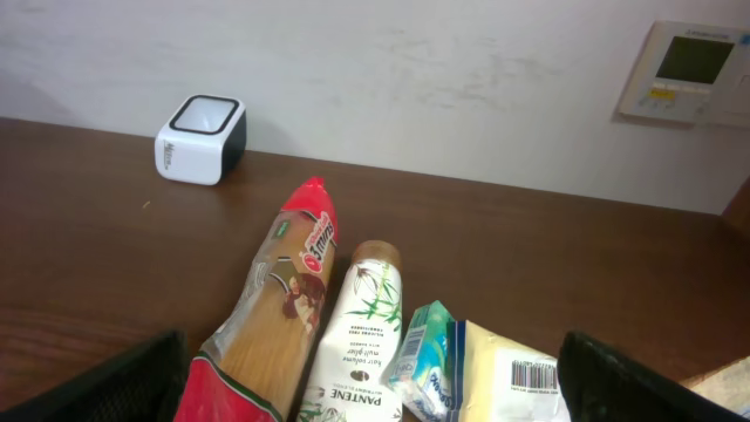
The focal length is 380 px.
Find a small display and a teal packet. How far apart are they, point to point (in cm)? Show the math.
Small display: at (696, 56), depth ~ 51.4 cm
Teal packet: at (420, 382), depth ~ 23.7 cm
Gap in the image plane ~ 52.0 cm
Depth gap = 51.4 - 23.7 = 27.7 cm
Distance = sqrt(gap in the image plane**2 + depth gap**2) = sqrt(52.0**2 + 27.7**2) = 58.9 cm
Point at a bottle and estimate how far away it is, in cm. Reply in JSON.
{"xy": [349, 396], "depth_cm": 24.1}
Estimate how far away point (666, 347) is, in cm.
34.9
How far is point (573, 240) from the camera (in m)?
0.50
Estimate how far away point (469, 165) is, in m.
0.62
